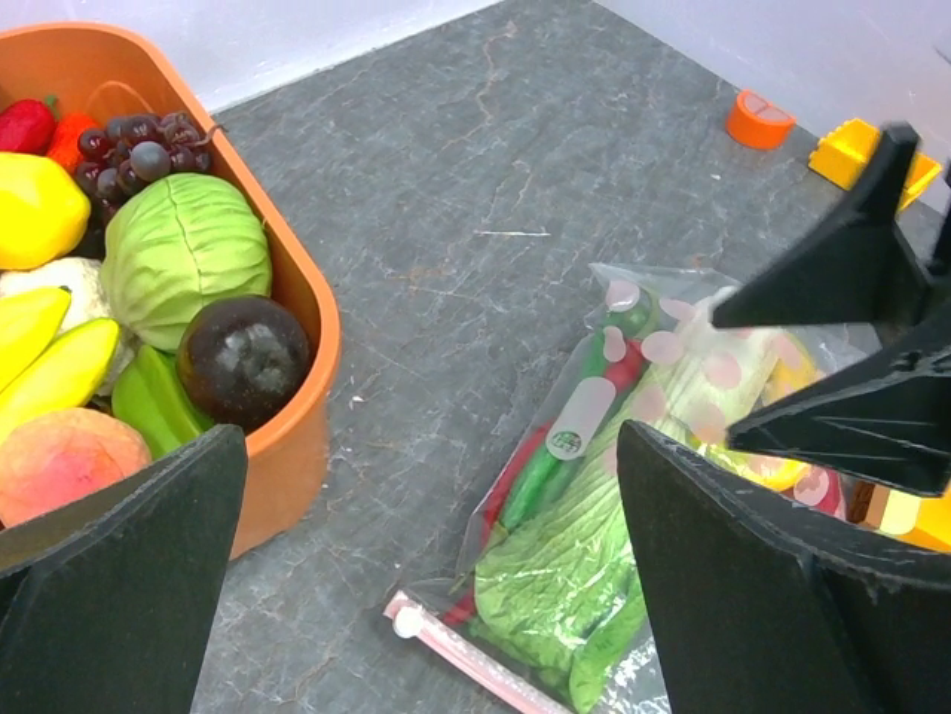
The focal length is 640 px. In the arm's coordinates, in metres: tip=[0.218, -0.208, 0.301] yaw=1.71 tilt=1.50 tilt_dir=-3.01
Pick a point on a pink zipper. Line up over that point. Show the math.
Pink zipper: at (416, 624)
Going straight down, the gripper lands at: (414, 668)
Offset right in the picture ≈ 0.002 m
Offset up in the picture ≈ 0.018 m
Picture right, in the arm's axes = (cos(yaw), sin(yaw)) = (cos(1.71), sin(1.71)) = (-0.139, 0.990)
Picture up, in the arm's axes = (-sin(yaw), cos(yaw)) = (-0.990, -0.139)
Move = offset right * picture right + offset up * picture up = 0.002 * (-0.139, 0.990) + 0.018 * (-0.990, -0.139) = (-0.018, -0.001) m
New position = tip + move = (0.218, -0.208) + (-0.018, -0.001) = (0.200, -0.209) m
Distance to move = sqrt((-0.018)^2 + (-0.001)^2) = 0.018 m
Lined up before moving (within 0.02 m)? 0.018 < 0.02, so yes
